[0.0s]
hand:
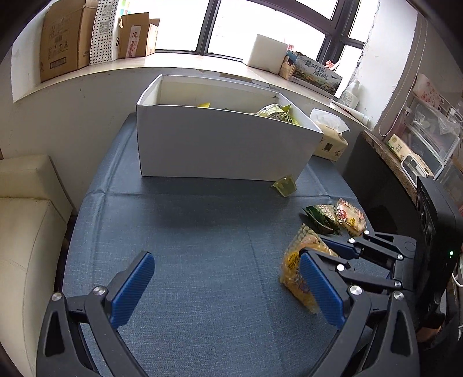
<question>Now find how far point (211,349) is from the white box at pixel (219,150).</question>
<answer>25.3 centimetres</answer>
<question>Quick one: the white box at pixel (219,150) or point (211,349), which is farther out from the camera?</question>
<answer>the white box at pixel (219,150)</answer>
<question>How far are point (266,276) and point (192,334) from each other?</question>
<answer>11.4 centimetres</answer>
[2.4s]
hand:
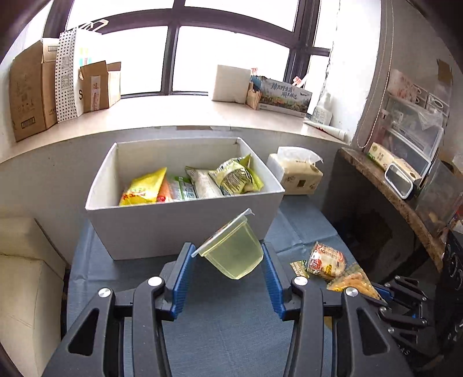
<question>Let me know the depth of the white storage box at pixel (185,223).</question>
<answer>23.8 centimetres</answer>
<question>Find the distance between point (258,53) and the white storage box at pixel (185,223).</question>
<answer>104.3 centimetres</answer>
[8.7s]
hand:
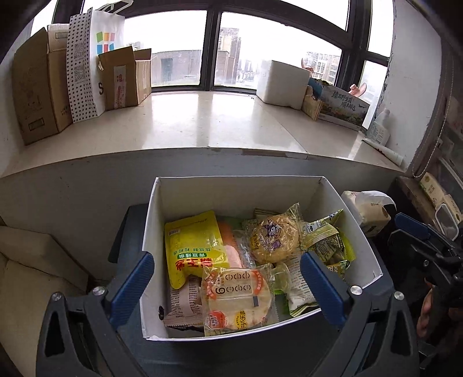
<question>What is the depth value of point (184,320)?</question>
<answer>18.2 centimetres</answer>
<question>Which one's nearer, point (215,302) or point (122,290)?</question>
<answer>point (122,290)</answer>
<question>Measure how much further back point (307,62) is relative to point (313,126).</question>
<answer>8.0 centimetres</answer>
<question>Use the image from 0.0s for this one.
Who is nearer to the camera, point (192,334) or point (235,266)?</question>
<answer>point (192,334)</answer>
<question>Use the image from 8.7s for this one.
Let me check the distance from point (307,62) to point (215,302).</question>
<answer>91.5 centimetres</answer>
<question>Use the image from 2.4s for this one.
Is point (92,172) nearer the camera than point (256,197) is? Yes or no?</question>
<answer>no</answer>
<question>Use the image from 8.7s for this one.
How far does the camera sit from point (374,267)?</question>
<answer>17.2 centimetres</answer>
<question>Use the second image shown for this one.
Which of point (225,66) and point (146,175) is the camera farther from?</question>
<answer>point (225,66)</answer>
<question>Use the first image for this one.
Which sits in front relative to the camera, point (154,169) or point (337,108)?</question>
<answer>point (154,169)</answer>
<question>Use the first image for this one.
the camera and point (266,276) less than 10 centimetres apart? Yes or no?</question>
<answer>no</answer>
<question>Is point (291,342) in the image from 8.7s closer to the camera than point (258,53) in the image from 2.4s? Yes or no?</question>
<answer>yes</answer>
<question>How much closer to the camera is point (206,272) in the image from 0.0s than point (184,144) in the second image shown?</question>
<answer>17.6 centimetres</answer>
